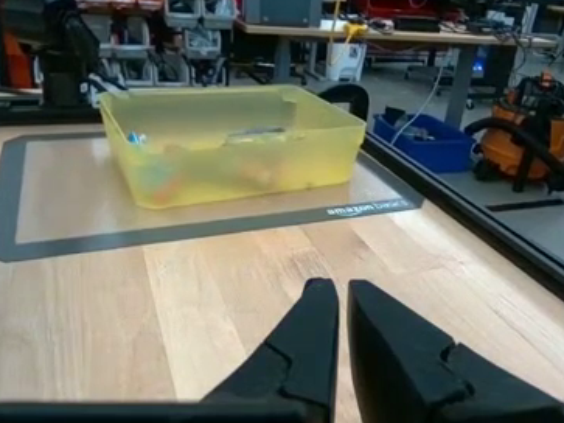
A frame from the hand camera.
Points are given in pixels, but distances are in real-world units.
Kindly provide the distance between the spot at pixel (x=308, y=184) and the spot at pixel (x=112, y=192). No need to be exact. 201 mm
Kindly provide the distance between the spot at pixel (x=260, y=13) and the spot at pixel (x=476, y=347). No need to be exact. 2288 mm
Kindly provide the distance between the spot at pixel (x=337, y=34) and the spot at pixel (x=156, y=101). No need to be exact. 2061 mm
What's the camera depth reading for the spot at pixel (x=159, y=24)? No need to be exact. 2278 mm
Is the spot at pixel (x=260, y=13) located more distant from the camera compared to the spot at pixel (x=112, y=192)? yes
The spot at pixel (x=156, y=101) vs the spot at pixel (x=476, y=347): is the first one nearer the camera? no
How far into the scene is the spot at pixel (x=308, y=184), counting from the camera? No need to be exact. 540 mm
